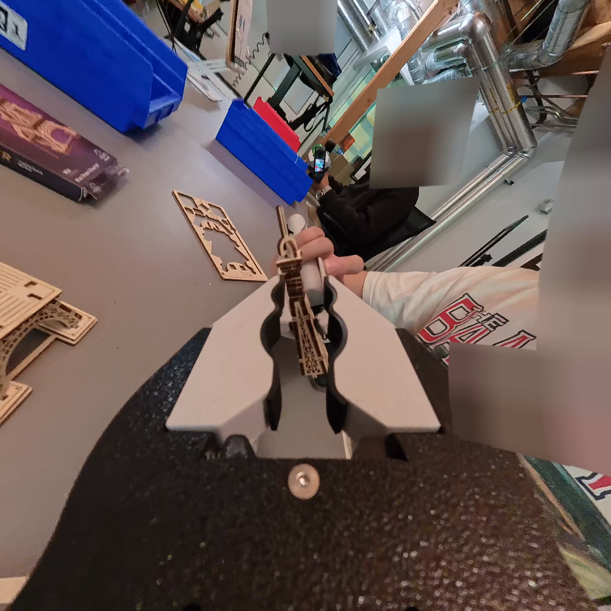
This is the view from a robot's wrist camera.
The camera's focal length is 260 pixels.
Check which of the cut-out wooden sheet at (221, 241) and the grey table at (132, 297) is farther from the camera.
The cut-out wooden sheet.
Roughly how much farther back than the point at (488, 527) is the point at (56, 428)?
Approximately 9.7 cm.
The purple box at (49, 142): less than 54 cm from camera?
Yes.
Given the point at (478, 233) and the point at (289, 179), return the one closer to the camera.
The point at (289, 179).
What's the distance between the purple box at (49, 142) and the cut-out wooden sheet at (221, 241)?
Approximately 19.0 cm.
